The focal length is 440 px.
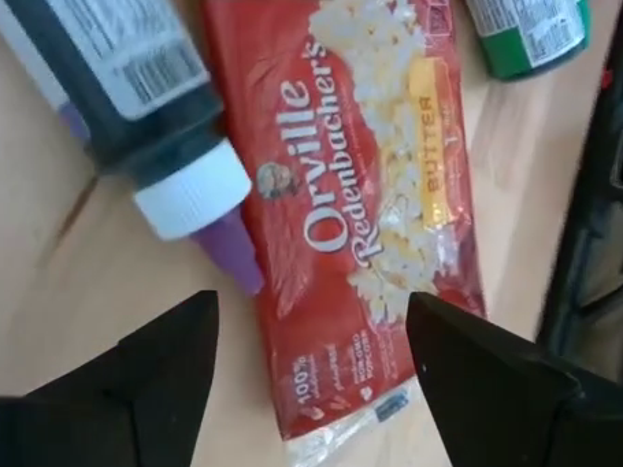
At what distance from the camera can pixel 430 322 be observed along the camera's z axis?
0.095m

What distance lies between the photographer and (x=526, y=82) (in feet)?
0.796

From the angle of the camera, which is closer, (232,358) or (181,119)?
(181,119)

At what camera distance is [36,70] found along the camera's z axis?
0.098 m

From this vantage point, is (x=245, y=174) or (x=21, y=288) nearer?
(x=21, y=288)

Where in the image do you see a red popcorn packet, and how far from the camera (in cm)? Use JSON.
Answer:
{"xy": [362, 218], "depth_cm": 15.6}

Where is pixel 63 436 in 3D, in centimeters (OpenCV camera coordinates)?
(-2.4, 2.0, 4.0)

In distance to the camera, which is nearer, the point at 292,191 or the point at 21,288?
the point at 21,288

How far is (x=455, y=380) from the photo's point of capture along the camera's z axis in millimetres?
86

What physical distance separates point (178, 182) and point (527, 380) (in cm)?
8.5

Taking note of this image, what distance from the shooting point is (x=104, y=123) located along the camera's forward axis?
0.101 metres

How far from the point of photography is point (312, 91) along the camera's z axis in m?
0.142

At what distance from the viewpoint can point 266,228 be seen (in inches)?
5.38

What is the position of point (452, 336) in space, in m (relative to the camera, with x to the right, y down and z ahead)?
(0.026, 0.019, 0.087)

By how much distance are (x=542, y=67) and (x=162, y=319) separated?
190mm

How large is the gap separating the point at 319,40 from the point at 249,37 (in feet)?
0.083

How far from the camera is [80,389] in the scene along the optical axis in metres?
0.057

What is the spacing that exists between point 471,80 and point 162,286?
0.170m
